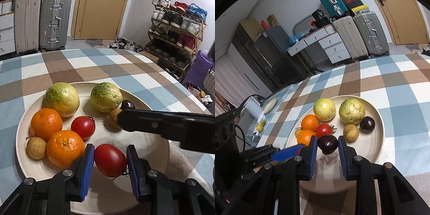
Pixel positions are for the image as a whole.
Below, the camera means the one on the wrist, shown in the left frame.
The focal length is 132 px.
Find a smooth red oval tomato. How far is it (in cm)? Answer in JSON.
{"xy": [110, 160], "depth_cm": 10.5}
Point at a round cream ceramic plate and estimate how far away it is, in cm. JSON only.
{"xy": [158, 149], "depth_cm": 17.0}
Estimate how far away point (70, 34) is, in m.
1.840
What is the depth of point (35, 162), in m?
0.126
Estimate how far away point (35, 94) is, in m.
0.213
